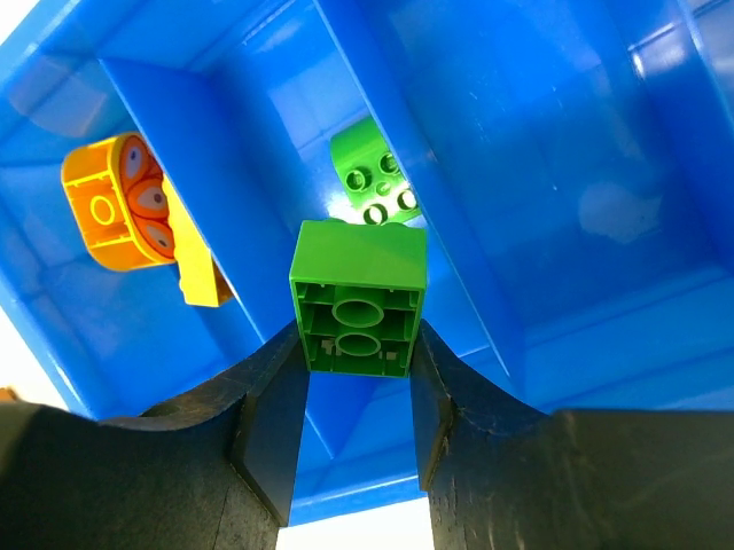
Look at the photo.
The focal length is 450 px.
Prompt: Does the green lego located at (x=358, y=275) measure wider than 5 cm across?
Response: No.

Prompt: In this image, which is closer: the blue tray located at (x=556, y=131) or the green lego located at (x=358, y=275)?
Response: The green lego.

